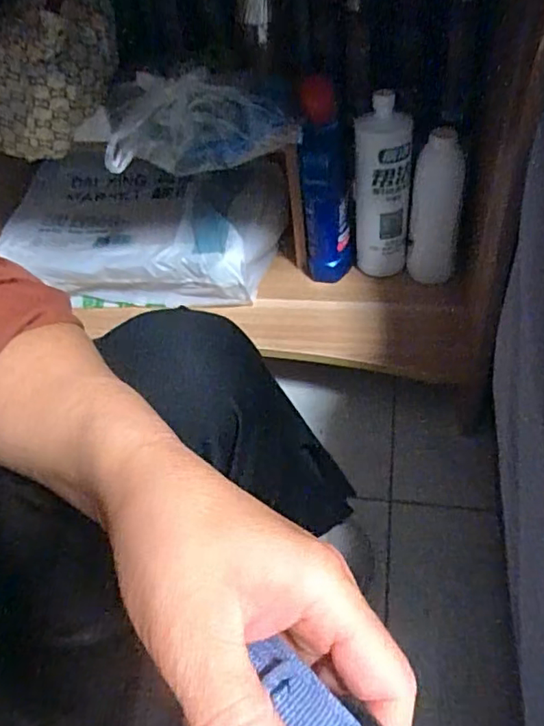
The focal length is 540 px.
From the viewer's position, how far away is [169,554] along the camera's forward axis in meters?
0.169

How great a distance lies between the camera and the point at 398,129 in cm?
65.7

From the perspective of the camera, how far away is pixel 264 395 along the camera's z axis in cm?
38.1

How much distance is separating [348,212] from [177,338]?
1.542 feet

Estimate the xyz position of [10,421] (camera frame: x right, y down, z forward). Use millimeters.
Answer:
(-115, 25, 249)

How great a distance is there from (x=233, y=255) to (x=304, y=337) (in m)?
0.152

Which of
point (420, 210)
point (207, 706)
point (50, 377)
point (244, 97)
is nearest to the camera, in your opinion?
point (207, 706)

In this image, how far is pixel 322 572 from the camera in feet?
0.555

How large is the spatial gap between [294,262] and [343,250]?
93mm

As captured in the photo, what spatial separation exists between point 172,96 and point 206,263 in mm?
220

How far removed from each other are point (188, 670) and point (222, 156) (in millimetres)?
621

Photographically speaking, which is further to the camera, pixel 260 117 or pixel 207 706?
pixel 260 117

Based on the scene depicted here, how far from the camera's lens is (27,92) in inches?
24.21

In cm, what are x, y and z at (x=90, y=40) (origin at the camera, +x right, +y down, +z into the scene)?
(-21.8, -38.6, 63.3)

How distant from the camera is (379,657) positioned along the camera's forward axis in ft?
0.538

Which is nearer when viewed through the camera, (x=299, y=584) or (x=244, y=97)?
(x=299, y=584)

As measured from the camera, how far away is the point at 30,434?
0.238 metres

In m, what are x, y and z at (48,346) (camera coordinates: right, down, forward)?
(-0.105, -0.009, 0.264)

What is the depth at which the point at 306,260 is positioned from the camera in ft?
2.755

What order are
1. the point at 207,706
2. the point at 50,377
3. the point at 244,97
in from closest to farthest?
the point at 207,706 → the point at 50,377 → the point at 244,97

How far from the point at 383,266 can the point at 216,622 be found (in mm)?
706

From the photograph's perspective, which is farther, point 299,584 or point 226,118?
point 226,118

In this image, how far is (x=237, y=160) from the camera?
0.674 metres
